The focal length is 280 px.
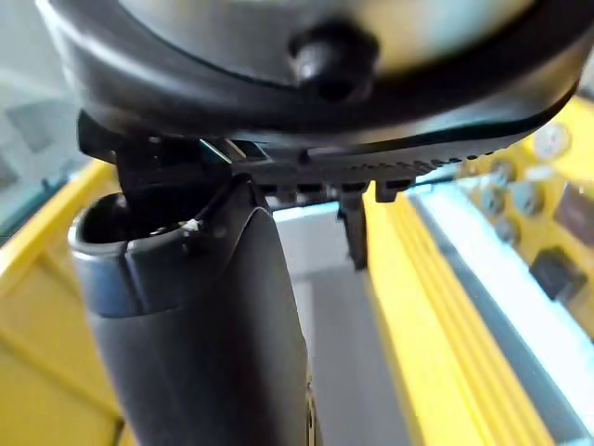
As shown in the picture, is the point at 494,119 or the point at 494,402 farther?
the point at 494,402

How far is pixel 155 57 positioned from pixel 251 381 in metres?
0.070

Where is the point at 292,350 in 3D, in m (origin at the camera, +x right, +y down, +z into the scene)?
(-0.003, 0.040, 0.091)

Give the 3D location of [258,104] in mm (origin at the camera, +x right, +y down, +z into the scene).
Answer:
(-8, -22, 50)

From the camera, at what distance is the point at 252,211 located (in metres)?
0.076

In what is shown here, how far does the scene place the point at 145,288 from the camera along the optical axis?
0.178 feet

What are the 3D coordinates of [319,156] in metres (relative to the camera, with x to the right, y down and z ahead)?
(0.004, -0.017, 0.069)

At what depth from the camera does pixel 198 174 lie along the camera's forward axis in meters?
0.066

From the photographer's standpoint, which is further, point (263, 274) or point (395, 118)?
point (263, 274)

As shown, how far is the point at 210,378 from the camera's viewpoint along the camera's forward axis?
6.3 cm

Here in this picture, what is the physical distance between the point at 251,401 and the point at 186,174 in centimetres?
5.8

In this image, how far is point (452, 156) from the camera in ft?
0.226

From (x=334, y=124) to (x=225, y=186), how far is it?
32 millimetres

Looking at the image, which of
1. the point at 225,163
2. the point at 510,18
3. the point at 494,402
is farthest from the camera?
the point at 494,402

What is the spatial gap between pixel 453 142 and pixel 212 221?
2.20 inches

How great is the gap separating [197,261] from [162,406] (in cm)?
3.5

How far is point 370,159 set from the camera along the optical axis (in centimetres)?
7.0

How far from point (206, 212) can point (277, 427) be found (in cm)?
6.6

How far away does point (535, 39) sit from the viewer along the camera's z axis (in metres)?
0.045

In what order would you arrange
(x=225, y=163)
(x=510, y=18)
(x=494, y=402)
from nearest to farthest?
1. (x=510, y=18)
2. (x=225, y=163)
3. (x=494, y=402)

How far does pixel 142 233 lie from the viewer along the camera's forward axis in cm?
6.9

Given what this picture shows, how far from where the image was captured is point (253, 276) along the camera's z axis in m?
0.072
